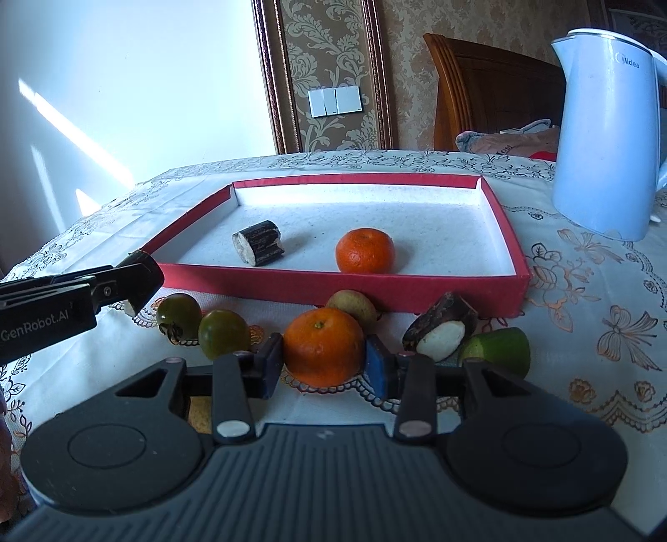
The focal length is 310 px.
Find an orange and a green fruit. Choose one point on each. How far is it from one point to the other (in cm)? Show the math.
Orange: at (365, 250), depth ≈ 21.0 cm
Green fruit: at (500, 348), depth ≈ 12.2 cm
Difference across the image ≈ 7.2 cm
Depth difference = 21.0 - 12.2 = 8.8 cm
Total distance = √(difference across the image² + depth difference²) = √(7.2² + 8.8²) = 11.4 cm
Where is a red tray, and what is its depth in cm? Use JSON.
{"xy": [334, 288], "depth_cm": 19.3}
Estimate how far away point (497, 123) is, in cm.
104.1
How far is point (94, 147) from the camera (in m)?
0.737
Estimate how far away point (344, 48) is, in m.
0.815
